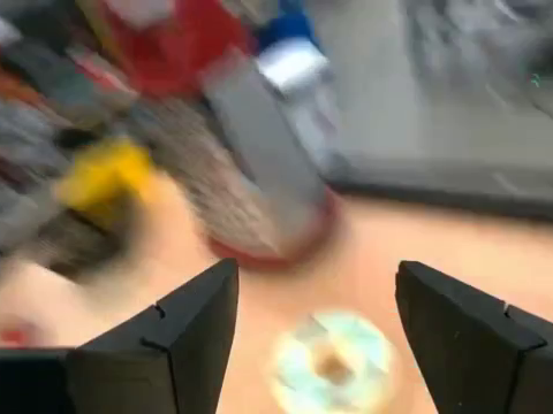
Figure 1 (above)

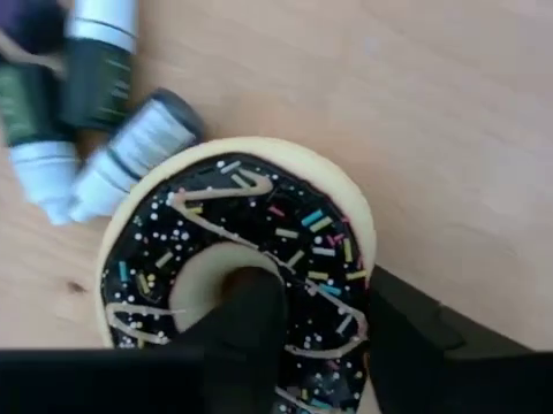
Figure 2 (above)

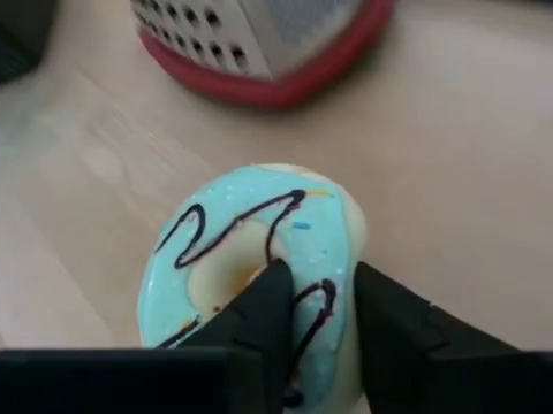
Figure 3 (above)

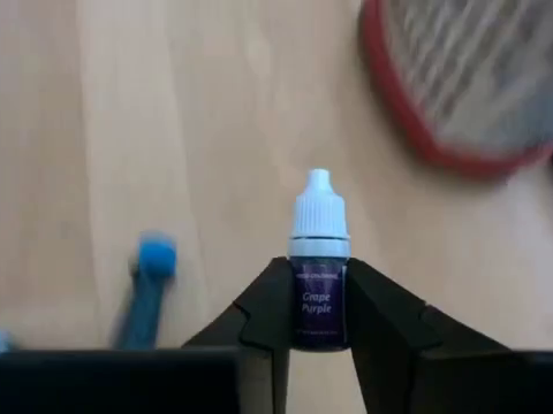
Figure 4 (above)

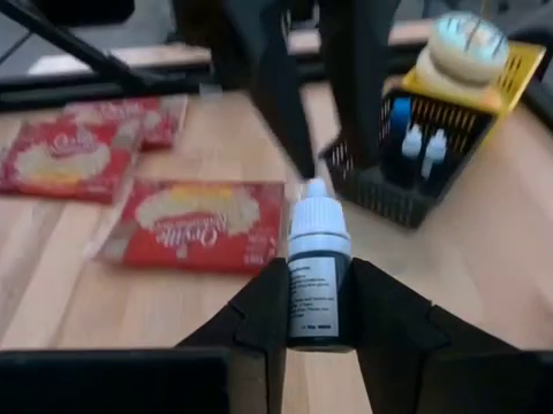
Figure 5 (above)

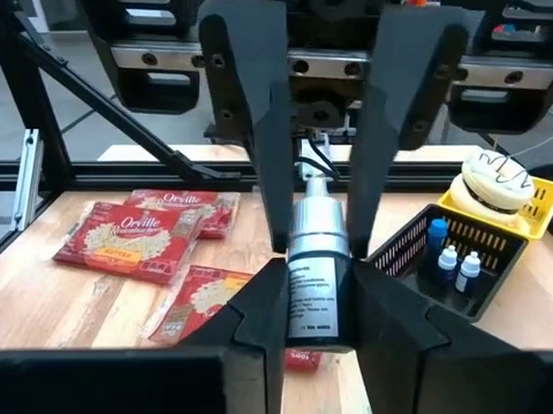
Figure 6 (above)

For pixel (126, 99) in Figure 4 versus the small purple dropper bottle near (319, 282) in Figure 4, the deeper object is pixel (126, 99) in Figure 4.
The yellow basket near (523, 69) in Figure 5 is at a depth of 407 mm.
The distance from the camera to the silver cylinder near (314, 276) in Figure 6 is 89 mm.
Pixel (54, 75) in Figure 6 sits 509 mm from the camera.
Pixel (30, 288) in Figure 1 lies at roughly 503 mm from the camera.
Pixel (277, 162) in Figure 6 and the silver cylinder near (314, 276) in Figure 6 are 34 mm apart.
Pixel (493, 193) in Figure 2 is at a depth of 105 mm.
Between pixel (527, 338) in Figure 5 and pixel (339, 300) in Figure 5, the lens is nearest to pixel (339, 300) in Figure 5.
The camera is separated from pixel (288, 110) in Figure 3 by 203 mm.
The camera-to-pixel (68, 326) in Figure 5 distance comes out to 292 mm.
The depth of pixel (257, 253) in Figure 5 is 310 mm.
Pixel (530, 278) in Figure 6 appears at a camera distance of 416 mm.
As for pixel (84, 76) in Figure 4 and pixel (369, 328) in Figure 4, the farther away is pixel (84, 76) in Figure 4.
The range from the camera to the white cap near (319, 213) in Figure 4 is 96 mm.
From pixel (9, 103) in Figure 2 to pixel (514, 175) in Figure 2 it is 145 mm.
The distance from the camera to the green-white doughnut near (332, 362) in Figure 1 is 232 mm.
